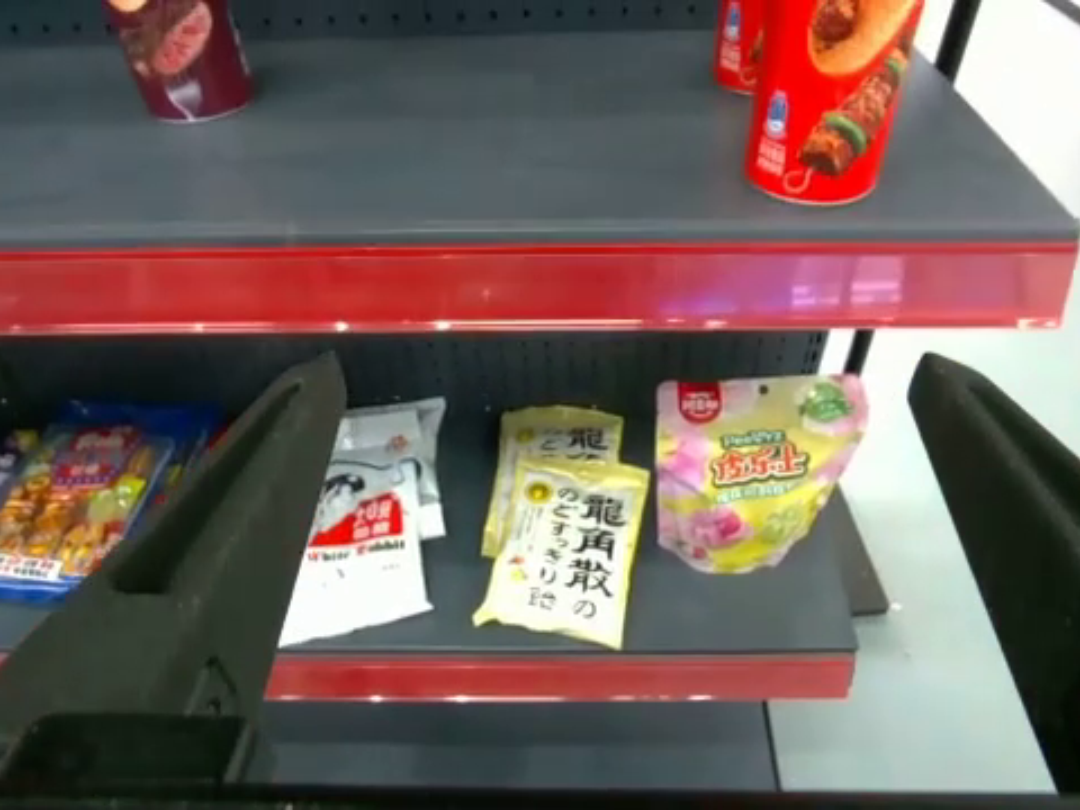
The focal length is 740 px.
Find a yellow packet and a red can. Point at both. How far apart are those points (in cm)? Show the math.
Yellow packet: at (577, 507), depth ≈ 72.7 cm
Red can: at (835, 46), depth ≈ 31.1 cm
Offset in the image plane ≈ 27.3 cm
Depth offset = 72.7 - 31.1 = 41.6 cm
Total distance = sqrt(offset in the image plane^2 + depth offset^2) = sqrt(27.3^2 + 41.6^2) = 49.8 cm
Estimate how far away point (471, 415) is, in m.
0.854
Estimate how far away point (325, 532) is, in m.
0.692
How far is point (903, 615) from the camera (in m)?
1.224
